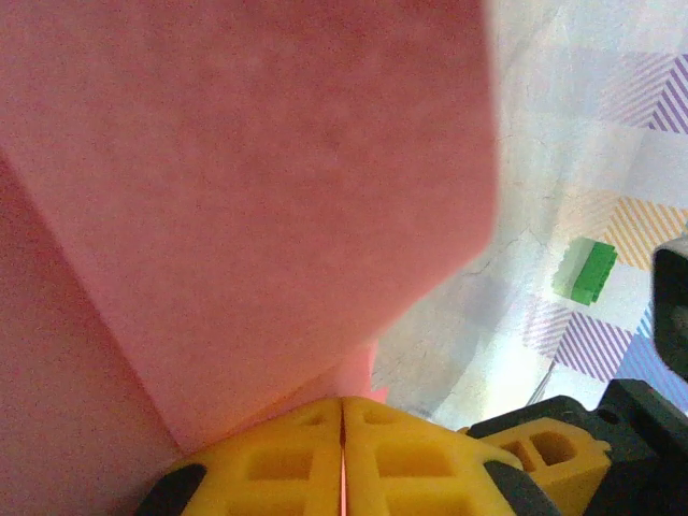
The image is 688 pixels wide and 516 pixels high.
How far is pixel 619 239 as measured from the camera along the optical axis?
1.857ft

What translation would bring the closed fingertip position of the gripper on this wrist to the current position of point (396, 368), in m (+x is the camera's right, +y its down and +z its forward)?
(0.016, -0.003, 0.031)

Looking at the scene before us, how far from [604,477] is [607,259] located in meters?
0.402

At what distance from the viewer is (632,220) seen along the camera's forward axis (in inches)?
21.82

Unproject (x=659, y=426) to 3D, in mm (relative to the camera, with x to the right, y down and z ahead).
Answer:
(95, 49, 123)

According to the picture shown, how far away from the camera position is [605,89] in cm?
22.1

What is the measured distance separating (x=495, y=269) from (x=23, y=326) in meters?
0.161

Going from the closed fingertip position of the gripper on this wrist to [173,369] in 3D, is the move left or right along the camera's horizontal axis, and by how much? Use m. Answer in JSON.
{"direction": "left", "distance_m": 0.023}

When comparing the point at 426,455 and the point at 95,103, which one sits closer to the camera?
the point at 95,103

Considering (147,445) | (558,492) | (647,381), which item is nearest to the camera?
(147,445)

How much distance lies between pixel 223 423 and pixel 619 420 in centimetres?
12.6

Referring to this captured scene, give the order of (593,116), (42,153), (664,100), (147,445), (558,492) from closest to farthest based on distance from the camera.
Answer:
(42,153), (147,445), (558,492), (593,116), (664,100)

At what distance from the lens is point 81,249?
4.2 centimetres

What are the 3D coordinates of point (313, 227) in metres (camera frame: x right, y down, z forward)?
(-0.004, -0.005, 0.070)

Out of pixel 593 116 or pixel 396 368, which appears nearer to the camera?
pixel 396 368

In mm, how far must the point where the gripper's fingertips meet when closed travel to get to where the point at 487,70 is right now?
89

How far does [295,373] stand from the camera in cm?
8.0

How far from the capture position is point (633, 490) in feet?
0.410

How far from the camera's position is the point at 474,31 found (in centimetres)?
9.0

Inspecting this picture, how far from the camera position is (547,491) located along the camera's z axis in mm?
115

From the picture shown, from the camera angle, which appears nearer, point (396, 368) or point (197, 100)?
point (197, 100)

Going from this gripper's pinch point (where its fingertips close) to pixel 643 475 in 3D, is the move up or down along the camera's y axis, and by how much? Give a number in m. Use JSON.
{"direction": "down", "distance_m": 0.028}

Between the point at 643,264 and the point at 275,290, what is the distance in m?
0.639

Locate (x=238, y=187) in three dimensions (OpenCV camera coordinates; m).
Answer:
(-0.013, -0.009, 0.054)

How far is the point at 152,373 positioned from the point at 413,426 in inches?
1.77

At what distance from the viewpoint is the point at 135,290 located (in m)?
0.048
